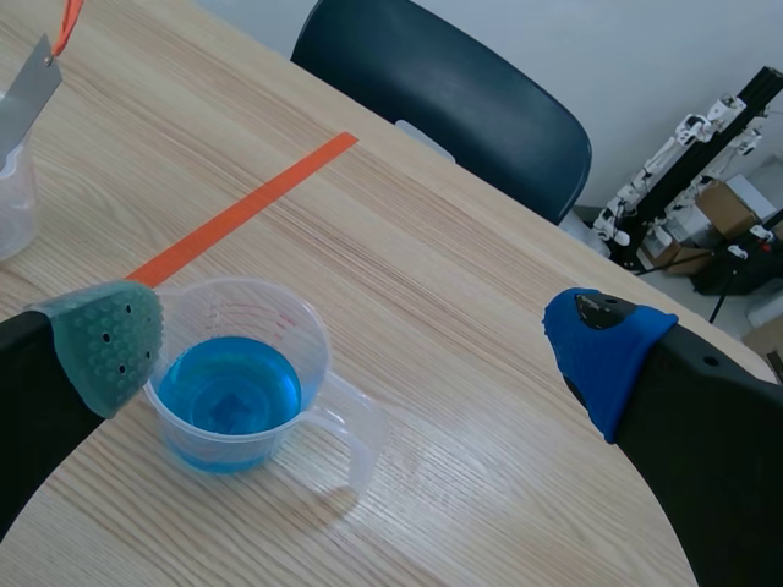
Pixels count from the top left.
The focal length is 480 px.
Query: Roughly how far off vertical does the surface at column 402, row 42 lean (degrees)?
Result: About 39°
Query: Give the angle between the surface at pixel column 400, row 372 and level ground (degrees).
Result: About 0°
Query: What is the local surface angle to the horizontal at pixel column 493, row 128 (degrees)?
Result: About 62°
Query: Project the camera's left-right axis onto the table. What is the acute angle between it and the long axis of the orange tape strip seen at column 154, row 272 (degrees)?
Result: About 60°
